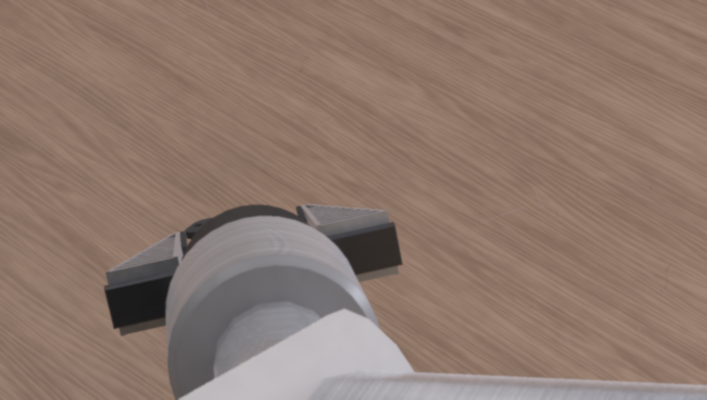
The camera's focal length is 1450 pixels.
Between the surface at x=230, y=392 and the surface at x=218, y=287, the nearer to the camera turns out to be the surface at x=230, y=392.
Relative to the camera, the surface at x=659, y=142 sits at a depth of 124.5 cm.
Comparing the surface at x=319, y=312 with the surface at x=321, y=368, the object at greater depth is the surface at x=319, y=312.
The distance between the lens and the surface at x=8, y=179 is 118.4 cm.
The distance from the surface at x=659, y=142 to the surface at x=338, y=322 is 87.7 cm.
